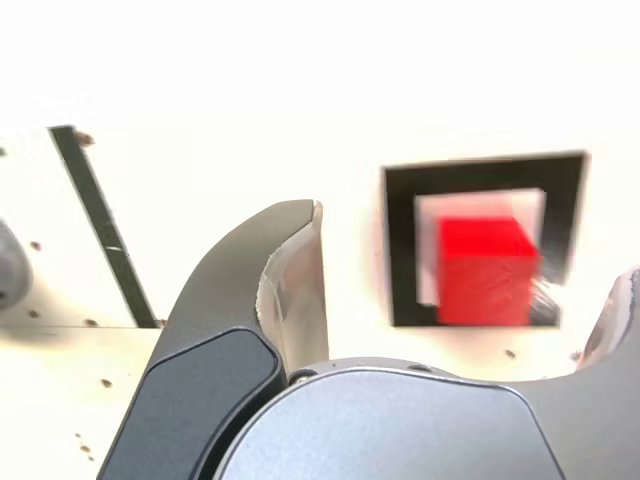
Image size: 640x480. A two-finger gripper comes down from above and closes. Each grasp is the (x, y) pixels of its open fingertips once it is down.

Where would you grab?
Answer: [[412, 260], [540, 259]]

